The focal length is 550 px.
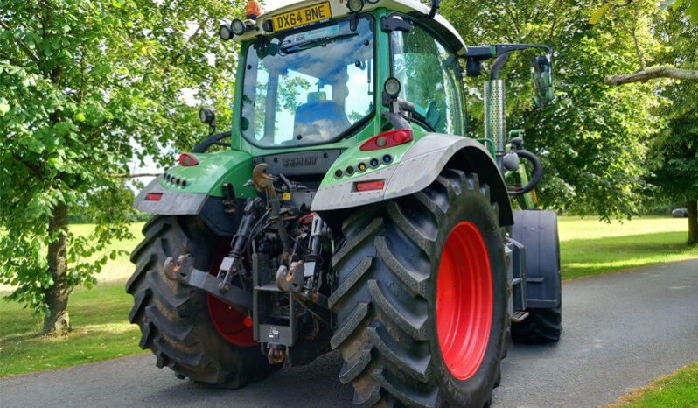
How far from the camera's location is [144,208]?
3.85m

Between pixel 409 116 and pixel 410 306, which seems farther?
pixel 409 116

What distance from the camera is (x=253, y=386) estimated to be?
433 centimetres

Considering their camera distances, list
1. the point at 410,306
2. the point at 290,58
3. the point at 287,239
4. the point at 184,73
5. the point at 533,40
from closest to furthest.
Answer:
the point at 410,306 → the point at 287,239 → the point at 290,58 → the point at 184,73 → the point at 533,40

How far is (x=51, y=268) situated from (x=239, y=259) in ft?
17.2

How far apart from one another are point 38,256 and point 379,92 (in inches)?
179

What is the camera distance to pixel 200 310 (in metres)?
3.91

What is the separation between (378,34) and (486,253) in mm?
1698

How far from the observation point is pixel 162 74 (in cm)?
783

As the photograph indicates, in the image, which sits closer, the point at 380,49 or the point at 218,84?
the point at 380,49

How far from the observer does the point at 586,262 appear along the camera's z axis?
15.6 metres

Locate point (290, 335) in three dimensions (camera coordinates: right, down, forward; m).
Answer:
(-0.36, 0.82, 3.41)

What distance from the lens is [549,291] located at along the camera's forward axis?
5.36 meters

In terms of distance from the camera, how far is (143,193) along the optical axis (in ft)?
13.1

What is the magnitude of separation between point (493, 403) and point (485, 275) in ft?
3.02

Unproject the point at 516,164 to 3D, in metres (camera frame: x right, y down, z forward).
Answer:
(1.55, -0.37, 5.07)

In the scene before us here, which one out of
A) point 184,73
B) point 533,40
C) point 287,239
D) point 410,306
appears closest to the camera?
point 410,306

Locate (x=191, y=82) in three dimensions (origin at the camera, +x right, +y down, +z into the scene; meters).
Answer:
(-2.54, -1.95, 8.84)

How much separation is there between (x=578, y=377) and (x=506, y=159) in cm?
198

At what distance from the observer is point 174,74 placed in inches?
326

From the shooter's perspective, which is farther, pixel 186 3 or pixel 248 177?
pixel 186 3

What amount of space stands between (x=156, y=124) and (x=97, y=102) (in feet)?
3.39

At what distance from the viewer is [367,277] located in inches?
117
